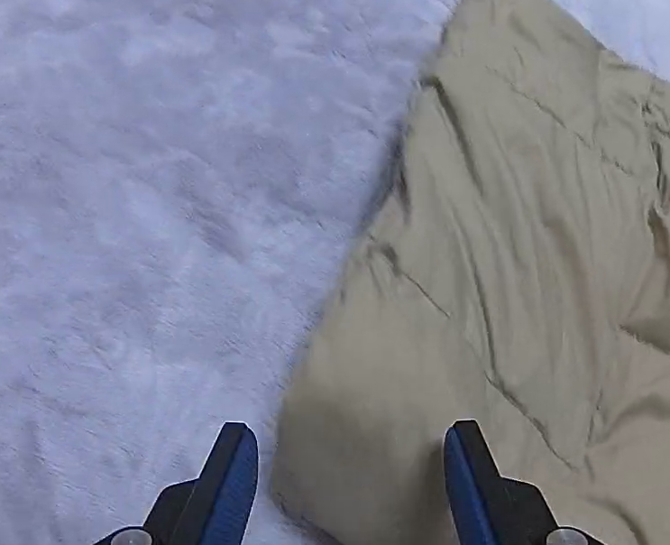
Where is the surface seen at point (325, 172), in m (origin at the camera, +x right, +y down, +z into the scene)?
(-0.004, -0.043, 0.238)

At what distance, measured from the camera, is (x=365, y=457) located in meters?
0.15

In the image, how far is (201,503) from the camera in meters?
0.08

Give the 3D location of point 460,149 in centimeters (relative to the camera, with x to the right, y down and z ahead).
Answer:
(4.6, -4.6, 20.0)

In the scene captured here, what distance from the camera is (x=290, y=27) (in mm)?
273

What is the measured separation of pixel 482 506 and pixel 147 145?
0.646 ft

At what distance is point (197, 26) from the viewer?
262mm

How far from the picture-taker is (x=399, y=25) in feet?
0.94

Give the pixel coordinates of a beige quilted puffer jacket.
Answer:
(642, 309)

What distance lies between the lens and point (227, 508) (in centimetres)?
8.9

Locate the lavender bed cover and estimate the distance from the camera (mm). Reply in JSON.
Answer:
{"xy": [29, 127], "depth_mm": 213}

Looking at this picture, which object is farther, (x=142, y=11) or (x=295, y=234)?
(x=142, y=11)

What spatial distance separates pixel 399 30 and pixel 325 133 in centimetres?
9.0

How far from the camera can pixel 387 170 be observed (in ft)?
0.81

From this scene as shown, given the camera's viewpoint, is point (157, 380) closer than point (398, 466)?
No

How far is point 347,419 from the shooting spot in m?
0.16

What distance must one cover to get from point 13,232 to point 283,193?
11.2 cm

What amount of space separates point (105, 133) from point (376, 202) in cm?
12.2
